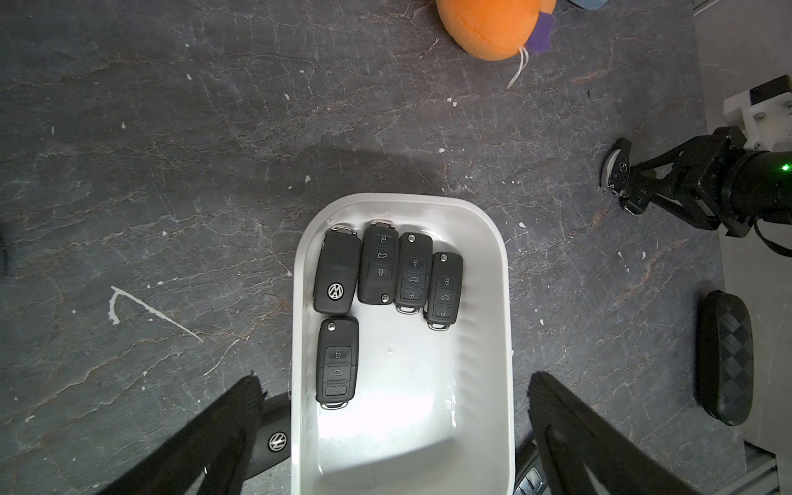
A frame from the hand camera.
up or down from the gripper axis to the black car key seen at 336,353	down
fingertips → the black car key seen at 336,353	13.9 centimeters
